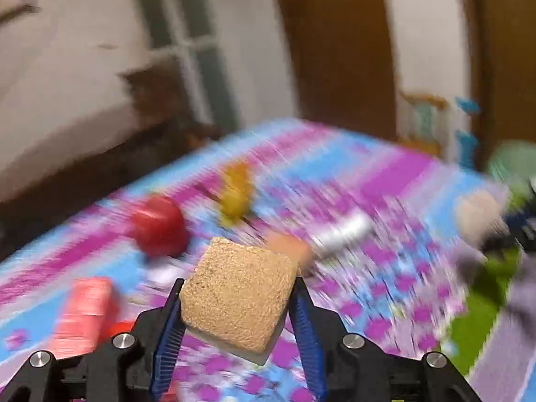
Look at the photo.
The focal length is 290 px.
### Pulling the glossy red apple toward the side edge of the photo it's closest to: right or left?
left

### With only the camera's flash as light, would the square sponge block located at (235, 297) receive more flash light than the glossy red apple?
yes

### Compared with the glossy red apple, does the square sponge block located at (235, 297) need the focus ring turned more toward infinity?
no

### If you faced the camera, which of your ears, left or right, would be nearer to the glossy red apple?
right

